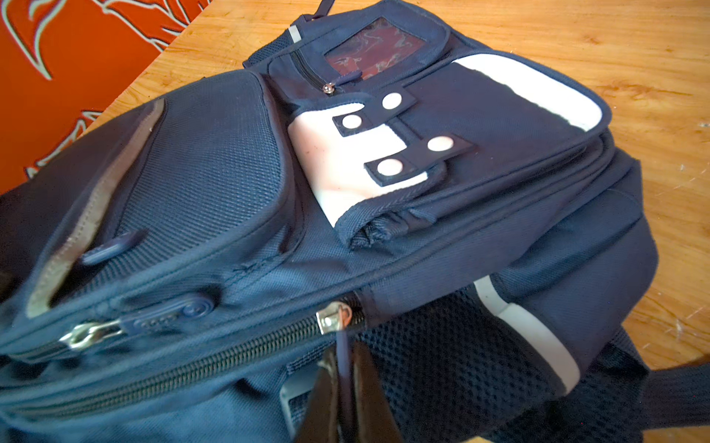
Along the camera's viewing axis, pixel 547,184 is 13 cm out.
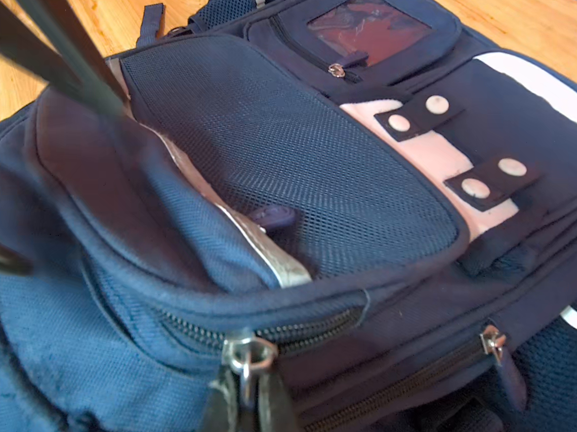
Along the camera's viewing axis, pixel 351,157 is 17 cm out.
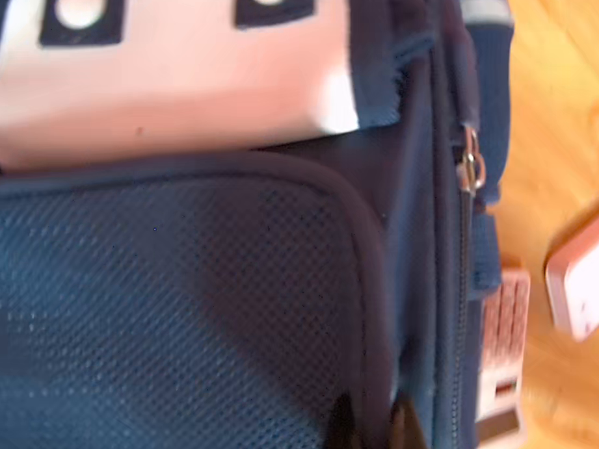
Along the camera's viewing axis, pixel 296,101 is 11 cm out.
